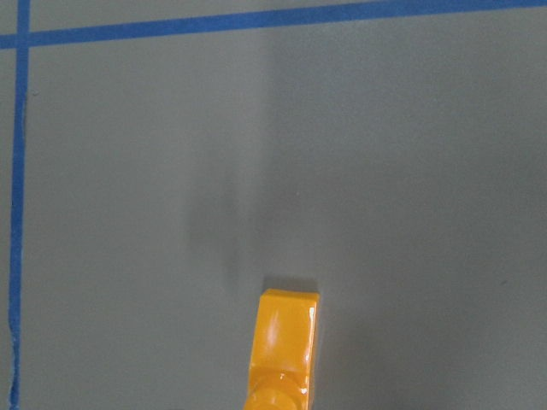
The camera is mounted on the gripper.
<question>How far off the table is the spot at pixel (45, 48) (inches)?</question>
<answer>0.0 inches.</answer>
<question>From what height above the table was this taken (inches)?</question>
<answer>9.1 inches.</answer>
